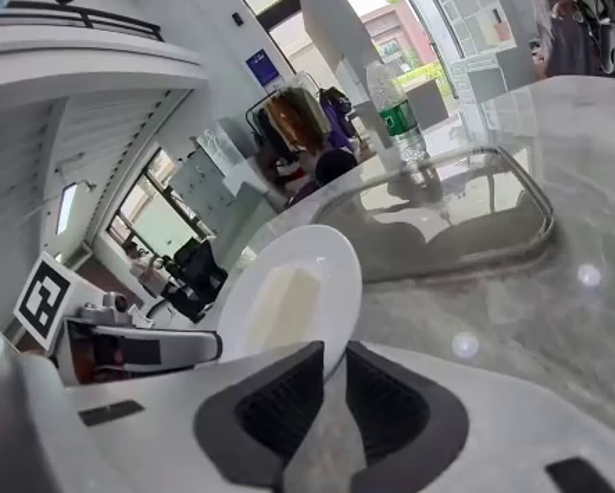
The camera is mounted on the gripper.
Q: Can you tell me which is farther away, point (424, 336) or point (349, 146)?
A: point (349, 146)
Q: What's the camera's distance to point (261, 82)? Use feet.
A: 8.1
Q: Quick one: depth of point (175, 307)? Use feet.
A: 9.4
